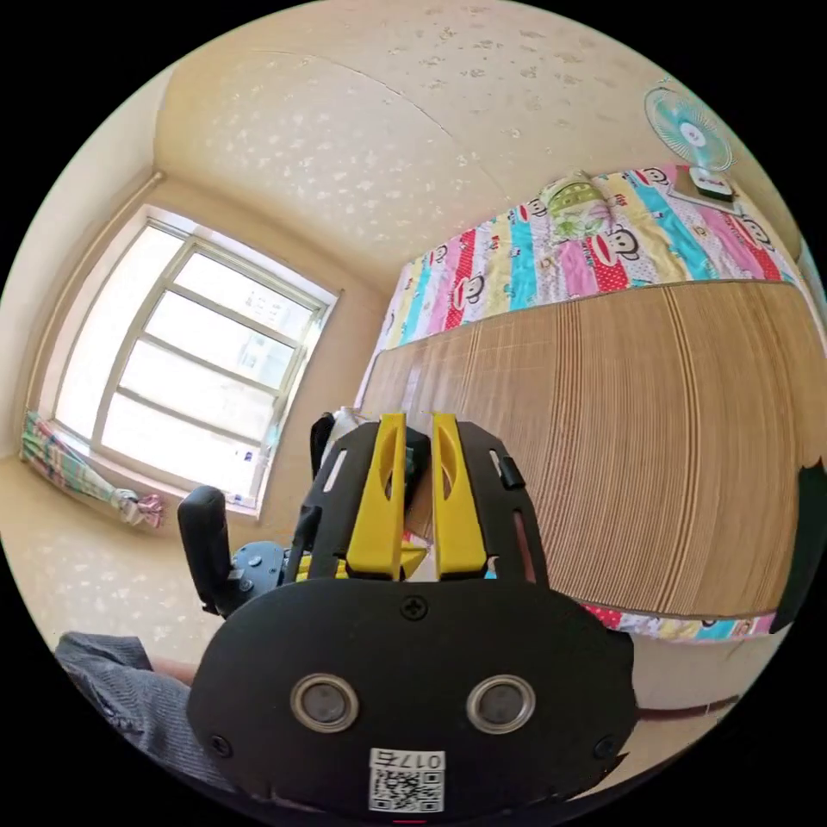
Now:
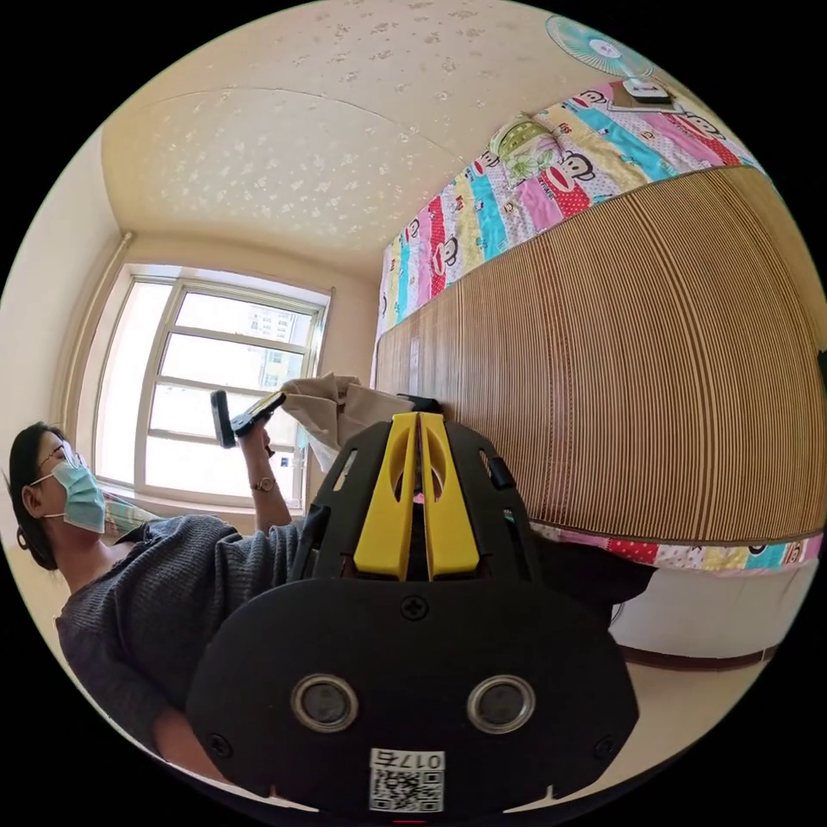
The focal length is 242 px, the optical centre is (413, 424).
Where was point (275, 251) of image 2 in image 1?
[294, 236]
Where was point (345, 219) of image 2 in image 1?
[374, 224]
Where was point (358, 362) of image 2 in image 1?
[348, 372]
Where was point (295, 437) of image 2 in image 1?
[265, 432]
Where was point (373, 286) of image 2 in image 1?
[382, 299]
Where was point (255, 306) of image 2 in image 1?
[257, 285]
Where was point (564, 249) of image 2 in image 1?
[592, 323]
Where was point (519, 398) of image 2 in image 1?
[517, 457]
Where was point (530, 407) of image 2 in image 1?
[526, 468]
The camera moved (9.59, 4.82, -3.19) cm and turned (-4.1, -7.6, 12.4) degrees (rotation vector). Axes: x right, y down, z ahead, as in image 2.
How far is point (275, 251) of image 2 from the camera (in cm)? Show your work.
In image 1: (294, 236)
Lens distortion: too large to triangulate
Depth by eye ~ 178.6 cm
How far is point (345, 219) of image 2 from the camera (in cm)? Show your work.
In image 1: (374, 224)
Lens distortion: too large to triangulate
Depth by eye ~ 147.7 cm
